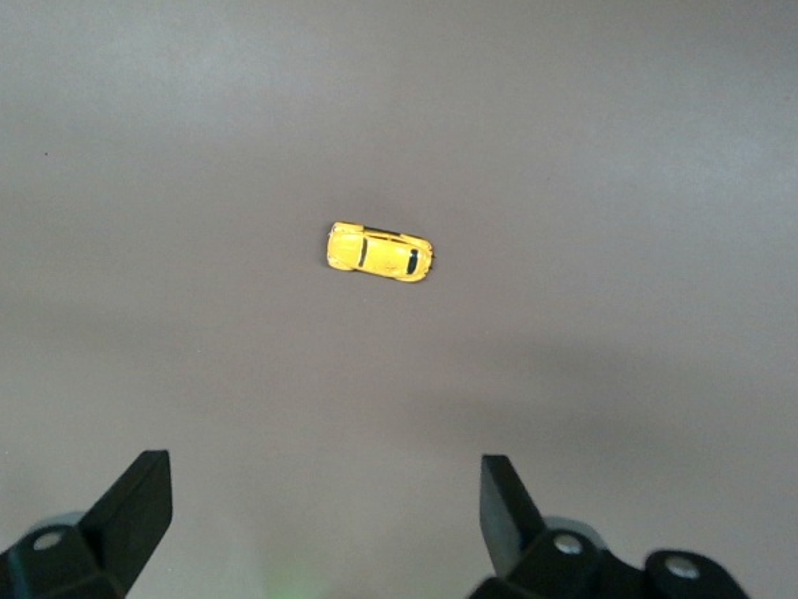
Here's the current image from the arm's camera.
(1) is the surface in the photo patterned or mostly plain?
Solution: it's mostly plain grey, with some soft shadows and a few tiny specks.
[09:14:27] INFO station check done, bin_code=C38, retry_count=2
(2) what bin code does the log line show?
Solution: the log line shows bin code C38.
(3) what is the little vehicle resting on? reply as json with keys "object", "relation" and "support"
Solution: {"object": "toy car", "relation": "on", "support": "grey surface"}
(4) relative position of the car at <379, 251> wrt fingertips in gripper coords
Solution: 2.9 cm to the right, 4.0 cm up and 35.3 cm forward.
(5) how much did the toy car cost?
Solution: i can't tell what it cost from a photo.
